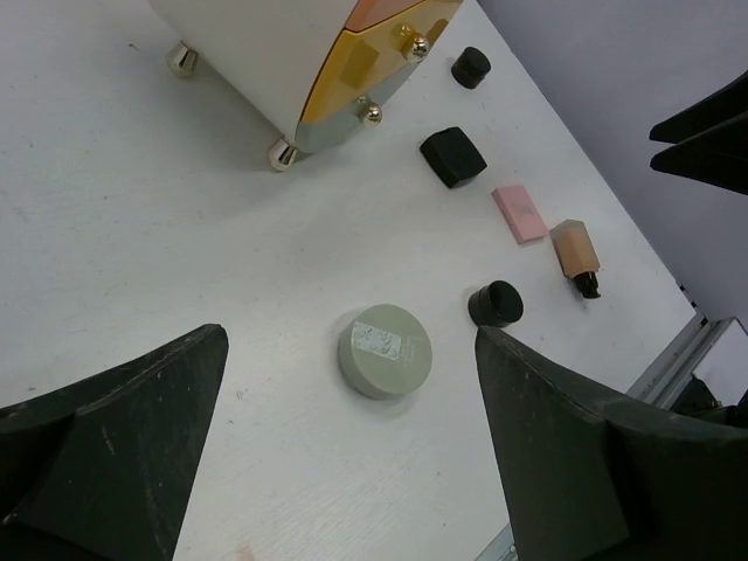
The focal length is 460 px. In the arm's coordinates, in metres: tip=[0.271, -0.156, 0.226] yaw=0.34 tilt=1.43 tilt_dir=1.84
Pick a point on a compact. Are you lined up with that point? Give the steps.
Compact: at (385, 351)
Where the gripper would land if lowered straight down: (220, 446)
Offset right in the image ≈ 0.112 m
Offset up in the image ≈ 0.079 m
Image right, in the arm's axes = (cos(yaw), sin(yaw)) = (cos(0.34), sin(0.34)) = (0.943, 0.333)
Image up, in the arm's axes = (-sin(yaw), cos(yaw)) = (-0.333, 0.943)
Move = offset right * image right + offset up * image up = 0.112 * (0.943, 0.333) + 0.079 * (-0.333, 0.943) = (0.079, 0.112) m
New position = tip + move = (0.271, -0.156) + (0.079, 0.112) = (0.350, -0.044) m
Length of the move = sqrt(0.079^2 + 0.112^2) = 0.137 m
Lined up (within 0.02 m)? 0.137 >= 0.02, so no
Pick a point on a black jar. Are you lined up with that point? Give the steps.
Black jar: at (496, 304)
Where the gripper would land if lowered straight down: (220, 446)
Offset right in the image ≈ 0.231 m
Offset up in the image ≈ 0.146 m
Image right, in the arm's axes = (cos(yaw), sin(yaw)) = (cos(0.34), sin(0.34)) = (0.943, 0.333)
Image up, in the arm's axes = (-sin(yaw), cos(yaw)) = (-0.333, 0.943)
Move = offset right * image right + offset up * image up = 0.231 * (0.943, 0.333) + 0.146 * (-0.333, 0.943) = (0.169, 0.215) m
New position = tip + move = (0.271, -0.156) + (0.169, 0.215) = (0.440, 0.059) m
Length of the move = sqrt(0.169^2 + 0.215^2) = 0.273 m
Lined up (within 0.02 m)? 0.273 >= 0.02, so no
